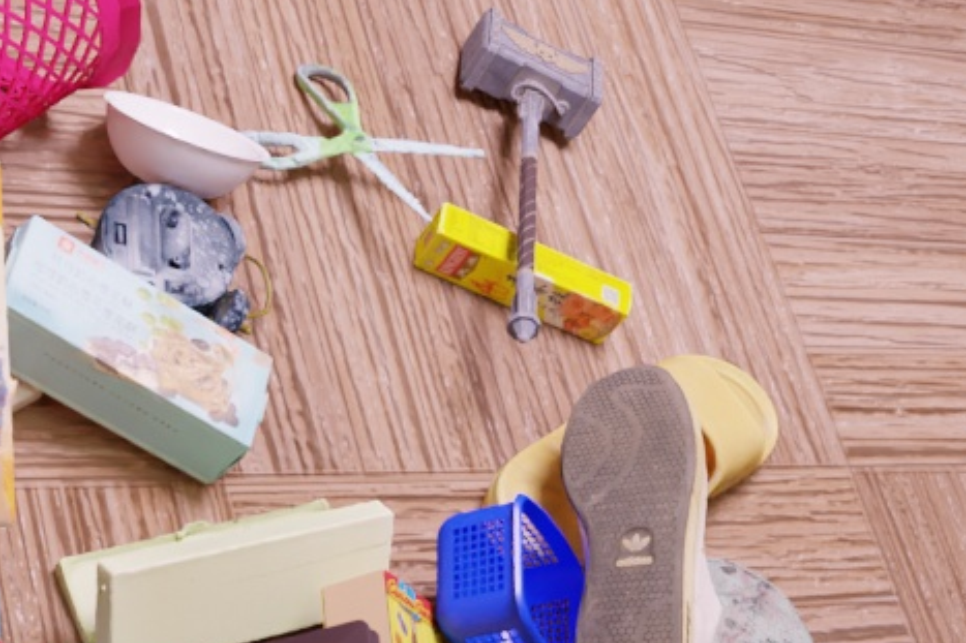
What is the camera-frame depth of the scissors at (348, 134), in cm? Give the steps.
Opposite edges: (256, 130), (425, 222)
Real span across the line of sight ≈ 12.9 cm
Span in the image = √((425 − 256)² + (222 − 130)²) = 192 px
Focal length ≈ 1900 px
Depth = focal length × real span ÷ span in the image = 1900 × 12.9 ÷ 192 = 127.7 cm
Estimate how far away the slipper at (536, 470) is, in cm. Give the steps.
Opposite edges: (487, 500), (776, 411)
Real span across the line of sight ≈ 19.7 cm
Span in the image = √((776 − 487)² + (500 − 411)²) = 302 px
Depth = focal length × real span ÷ span in the image = 1900 × 19.7 ÷ 302 = 123.9 cm
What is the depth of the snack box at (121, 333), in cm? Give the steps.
Opposite edges: (5, 282), (257, 436)
Real span across the line of sight ≈ 17.2 cm
Span in the image = √((257 − 5)² + (436 − 282)²) = 295 px
Depth = focal length × real span ÷ span in the image = 1900 × 17.2 ÷ 295 = 110.8 cm
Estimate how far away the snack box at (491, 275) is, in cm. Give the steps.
Opposite edges: (421, 230), (625, 320)
Real span across the line of sight ≈ 15.1 cm
Span in the image = √((625 − 421)² + (320 − 230)²) = 223 px
Depth = focal length × real span ÷ span in the image = 1900 × 15.1 ÷ 223 = 128.7 cm
